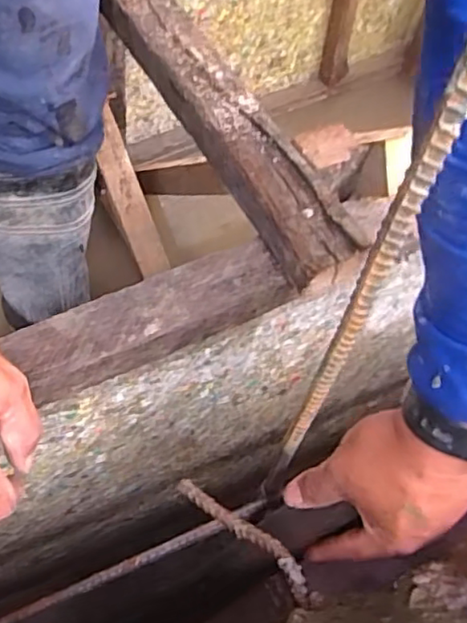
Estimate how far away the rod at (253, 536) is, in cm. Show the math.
Edges: (182, 480), (312, 602)
Actual span ≈ 12.4 cm
Span in the image = √((312 - 182)² + (602 - 480)²) = 178 px
Focal length ≈ 620 px
Distance from the camera = focal length × actual span / span in the image = 620 × 12.4 / 178 = 43.2 cm
